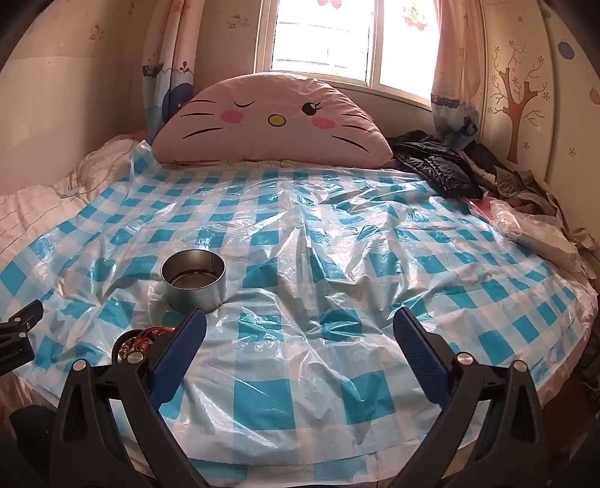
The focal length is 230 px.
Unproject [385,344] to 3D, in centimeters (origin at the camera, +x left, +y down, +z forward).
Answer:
(-10.7, 12.1, 25.0)

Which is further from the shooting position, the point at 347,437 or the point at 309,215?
the point at 309,215

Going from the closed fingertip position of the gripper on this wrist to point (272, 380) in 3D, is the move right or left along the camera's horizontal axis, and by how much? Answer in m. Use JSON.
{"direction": "left", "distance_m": 0.027}

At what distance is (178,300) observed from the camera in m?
0.28

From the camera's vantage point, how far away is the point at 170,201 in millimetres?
624

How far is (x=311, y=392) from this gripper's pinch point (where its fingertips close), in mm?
131

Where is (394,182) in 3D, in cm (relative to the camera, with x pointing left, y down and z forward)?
(-37.7, -24.4, 82.9)

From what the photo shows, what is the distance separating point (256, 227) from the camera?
496 mm

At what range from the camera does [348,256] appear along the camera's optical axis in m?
0.40

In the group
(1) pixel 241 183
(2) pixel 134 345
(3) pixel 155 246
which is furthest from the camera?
(1) pixel 241 183

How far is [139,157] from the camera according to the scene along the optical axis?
67.5cm

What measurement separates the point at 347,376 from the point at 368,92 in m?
1.34

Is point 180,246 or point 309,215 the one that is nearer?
point 180,246

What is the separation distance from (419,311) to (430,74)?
1606 mm

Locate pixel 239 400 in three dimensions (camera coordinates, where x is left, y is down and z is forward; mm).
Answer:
(56, 149, 180)

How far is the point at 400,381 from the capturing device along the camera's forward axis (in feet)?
0.67

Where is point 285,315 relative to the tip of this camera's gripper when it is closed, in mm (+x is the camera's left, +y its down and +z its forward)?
(18, 61, 178)

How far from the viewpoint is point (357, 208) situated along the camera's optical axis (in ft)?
2.06

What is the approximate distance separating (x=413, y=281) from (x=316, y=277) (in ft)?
0.55

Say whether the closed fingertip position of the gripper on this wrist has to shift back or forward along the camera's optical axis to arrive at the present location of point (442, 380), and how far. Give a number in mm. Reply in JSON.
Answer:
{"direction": "back", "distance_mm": 70}

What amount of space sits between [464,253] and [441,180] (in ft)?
1.55

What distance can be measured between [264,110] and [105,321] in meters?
0.93

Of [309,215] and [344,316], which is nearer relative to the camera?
[344,316]

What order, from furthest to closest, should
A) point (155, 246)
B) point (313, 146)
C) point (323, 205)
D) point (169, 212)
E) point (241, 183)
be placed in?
point (313, 146) > point (241, 183) > point (323, 205) > point (169, 212) > point (155, 246)

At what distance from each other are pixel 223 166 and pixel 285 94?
42.1 cm

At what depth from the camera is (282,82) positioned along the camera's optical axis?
85.5 centimetres

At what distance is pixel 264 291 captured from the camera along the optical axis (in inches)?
13.44
